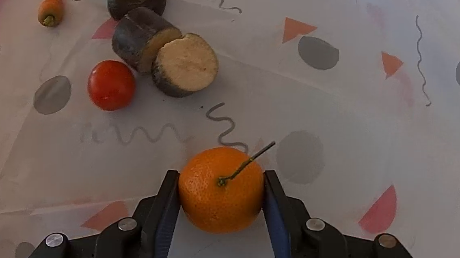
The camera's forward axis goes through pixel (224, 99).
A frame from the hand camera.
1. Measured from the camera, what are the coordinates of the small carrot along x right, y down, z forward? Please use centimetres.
-13.5, -8.4, 15.5
